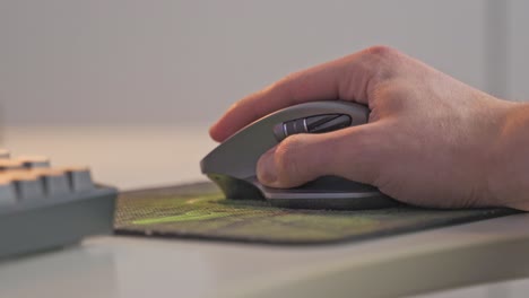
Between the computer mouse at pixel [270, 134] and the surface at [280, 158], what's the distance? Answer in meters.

Roughly 0.037 meters in a straight line.

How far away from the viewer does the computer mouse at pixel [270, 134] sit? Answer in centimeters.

It's about 67.2 centimeters away.

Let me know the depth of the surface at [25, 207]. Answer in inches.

Roughly 19.1 inches.

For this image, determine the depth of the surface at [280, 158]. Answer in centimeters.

It's roughly 63.8 centimeters from the lens.

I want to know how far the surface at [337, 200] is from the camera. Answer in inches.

The depth is 24.2 inches.

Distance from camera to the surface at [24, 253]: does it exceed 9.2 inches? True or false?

true

